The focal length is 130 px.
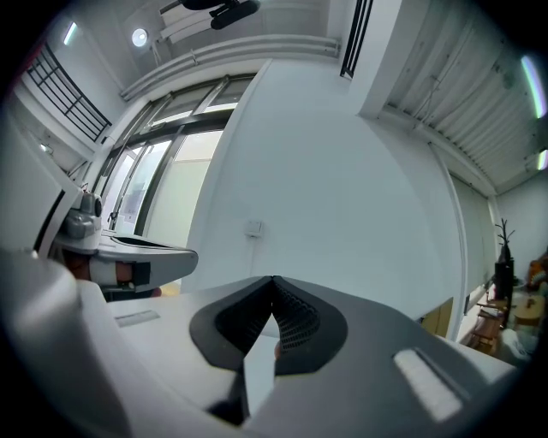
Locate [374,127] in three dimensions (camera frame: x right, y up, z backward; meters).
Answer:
(0.910, 0.803, -0.866)

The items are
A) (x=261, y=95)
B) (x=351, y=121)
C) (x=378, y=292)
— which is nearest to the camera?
(x=378, y=292)

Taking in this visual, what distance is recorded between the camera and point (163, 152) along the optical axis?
1243 millimetres

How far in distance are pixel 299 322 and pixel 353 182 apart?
2.745 ft

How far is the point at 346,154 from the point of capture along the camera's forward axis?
30.48 inches

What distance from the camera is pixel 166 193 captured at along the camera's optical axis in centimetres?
113.8

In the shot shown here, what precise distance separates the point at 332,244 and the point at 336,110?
1.181 m

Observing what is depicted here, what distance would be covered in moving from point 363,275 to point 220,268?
739mm

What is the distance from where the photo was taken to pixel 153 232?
103.5cm

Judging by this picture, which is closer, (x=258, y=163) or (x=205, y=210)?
(x=205, y=210)

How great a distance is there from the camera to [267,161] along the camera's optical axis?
0.778 metres

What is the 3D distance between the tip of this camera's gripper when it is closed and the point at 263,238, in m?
0.549

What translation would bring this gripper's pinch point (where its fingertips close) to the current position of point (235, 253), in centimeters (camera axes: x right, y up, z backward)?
(-18.9, -14.4, -52.8)

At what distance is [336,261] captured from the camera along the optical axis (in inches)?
23.27

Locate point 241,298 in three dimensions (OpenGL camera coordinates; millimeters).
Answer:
(-20, -51, -70)

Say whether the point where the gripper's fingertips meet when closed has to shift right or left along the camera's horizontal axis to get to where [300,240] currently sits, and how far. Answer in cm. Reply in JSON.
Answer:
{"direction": "right", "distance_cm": 14.0}

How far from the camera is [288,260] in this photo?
610 mm

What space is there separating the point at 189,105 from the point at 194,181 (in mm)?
1891

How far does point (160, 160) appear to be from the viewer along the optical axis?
3.933 feet

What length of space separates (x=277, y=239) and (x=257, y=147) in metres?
0.622

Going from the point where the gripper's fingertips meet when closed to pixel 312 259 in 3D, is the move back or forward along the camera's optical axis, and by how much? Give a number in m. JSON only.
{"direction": "forward", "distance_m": 0.496}

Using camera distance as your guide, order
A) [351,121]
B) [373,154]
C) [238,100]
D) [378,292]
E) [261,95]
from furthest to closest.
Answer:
[238,100] → [261,95] → [351,121] → [373,154] → [378,292]

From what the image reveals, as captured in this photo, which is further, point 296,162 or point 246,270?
point 296,162

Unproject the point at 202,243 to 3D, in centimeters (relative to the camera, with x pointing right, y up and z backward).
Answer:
(-39.6, -15.6, -65.4)

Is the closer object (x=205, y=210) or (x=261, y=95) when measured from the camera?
(x=205, y=210)

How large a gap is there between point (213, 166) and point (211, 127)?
1030 millimetres

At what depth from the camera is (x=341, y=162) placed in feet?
2.481
